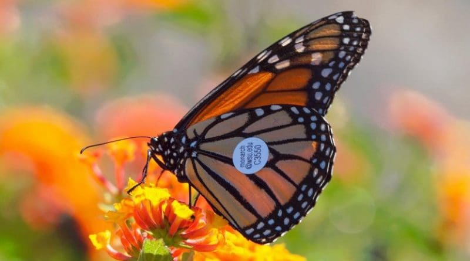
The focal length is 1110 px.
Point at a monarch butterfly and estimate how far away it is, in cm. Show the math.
Location: (268, 129)
Endpoints: (211, 204), (352, 13)
Apparent size = sqrt((352 - 211)^2 + (204 - 13)^2) = 237 px
Physical size: about 5.7 cm
Distance from the camera = focal length * physical size / apparent size = 1110 * 5.7 / 237 = 26.7 cm
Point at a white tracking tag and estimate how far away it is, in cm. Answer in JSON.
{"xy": [250, 155], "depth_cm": 27.3}
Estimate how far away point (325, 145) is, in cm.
26.9
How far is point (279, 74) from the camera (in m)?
0.268
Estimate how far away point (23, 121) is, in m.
0.317
